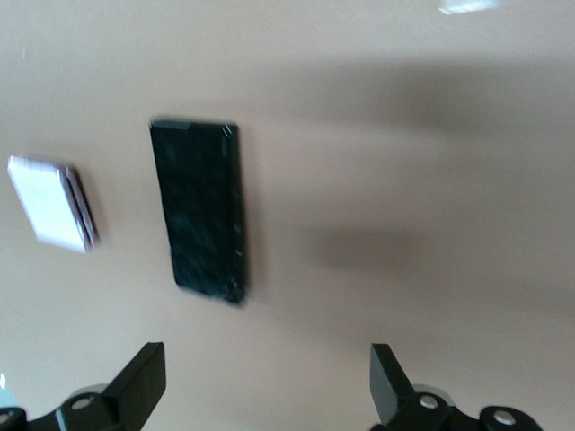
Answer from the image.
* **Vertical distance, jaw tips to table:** 11 centimetres
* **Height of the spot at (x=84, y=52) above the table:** 0 centimetres
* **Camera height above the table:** 21 centimetres
